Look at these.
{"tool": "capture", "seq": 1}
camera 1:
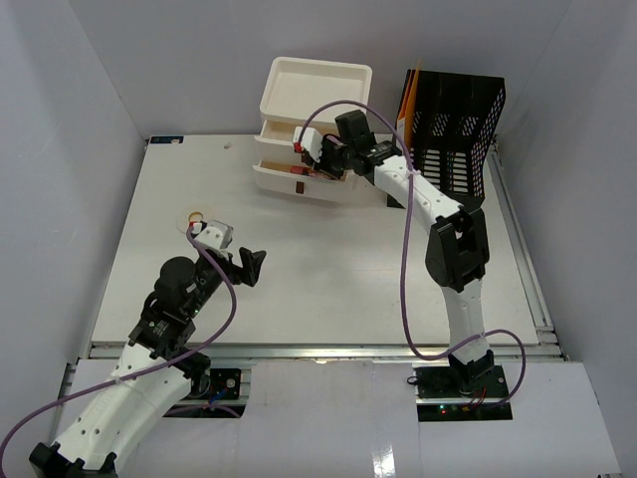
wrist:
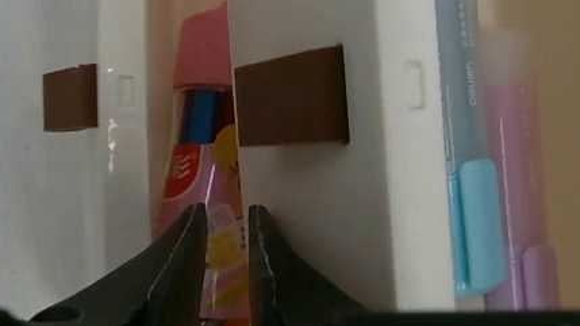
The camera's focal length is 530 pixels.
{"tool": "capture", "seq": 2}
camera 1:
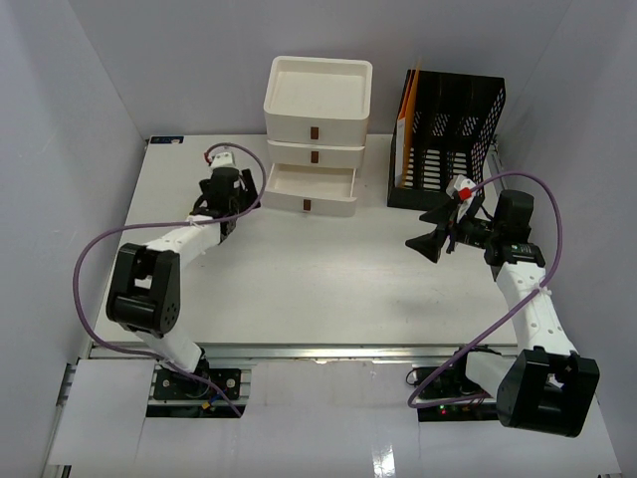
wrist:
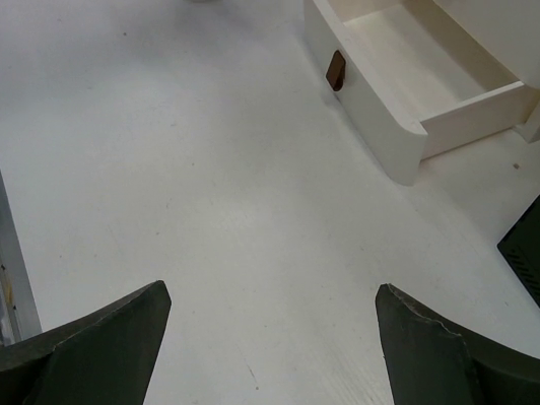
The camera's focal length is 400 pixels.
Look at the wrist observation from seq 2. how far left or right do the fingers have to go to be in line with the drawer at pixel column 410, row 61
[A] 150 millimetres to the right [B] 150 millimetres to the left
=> [A]
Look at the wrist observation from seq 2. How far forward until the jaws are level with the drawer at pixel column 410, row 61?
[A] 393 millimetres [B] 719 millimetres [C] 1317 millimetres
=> [A]
